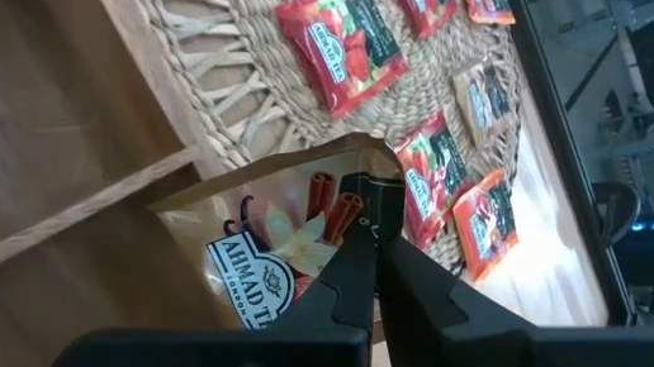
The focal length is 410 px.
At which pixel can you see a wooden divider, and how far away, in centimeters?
[67,218], 9.9 centimeters

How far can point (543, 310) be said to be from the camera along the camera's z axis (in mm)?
369

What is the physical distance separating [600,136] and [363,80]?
3.777 meters

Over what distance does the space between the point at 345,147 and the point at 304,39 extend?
11.5 cm

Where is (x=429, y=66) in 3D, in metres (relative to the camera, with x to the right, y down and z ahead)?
(0.073, -0.084, 0.290)

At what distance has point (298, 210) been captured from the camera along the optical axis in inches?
4.49

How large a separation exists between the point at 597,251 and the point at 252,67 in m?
0.459

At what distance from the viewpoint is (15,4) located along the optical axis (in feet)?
0.427

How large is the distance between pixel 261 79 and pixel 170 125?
8.3 cm

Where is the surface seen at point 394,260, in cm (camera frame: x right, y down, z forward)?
(1.4, 1.6, 8.6)

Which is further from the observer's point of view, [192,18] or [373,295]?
[192,18]

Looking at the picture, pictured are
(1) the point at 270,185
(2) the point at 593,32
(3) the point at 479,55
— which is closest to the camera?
(1) the point at 270,185

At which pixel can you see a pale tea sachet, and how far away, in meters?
[275,244], 0.117 meters

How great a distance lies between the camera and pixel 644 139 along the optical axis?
2.985 meters

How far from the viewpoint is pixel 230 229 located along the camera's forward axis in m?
0.117

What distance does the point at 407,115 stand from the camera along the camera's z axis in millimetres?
265

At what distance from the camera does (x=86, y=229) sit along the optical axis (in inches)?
5.46

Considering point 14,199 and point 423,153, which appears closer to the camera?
point 14,199

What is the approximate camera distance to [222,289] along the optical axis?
121mm
